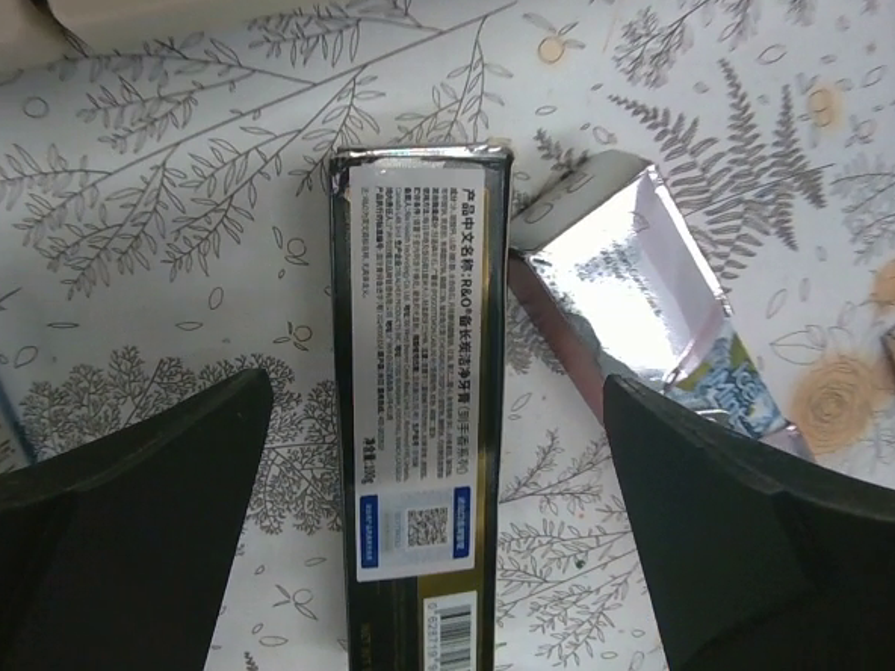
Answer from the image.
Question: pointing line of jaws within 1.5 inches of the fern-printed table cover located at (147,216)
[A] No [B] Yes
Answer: [A]

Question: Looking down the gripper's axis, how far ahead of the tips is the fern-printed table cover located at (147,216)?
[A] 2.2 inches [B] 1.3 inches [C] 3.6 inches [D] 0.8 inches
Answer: [A]

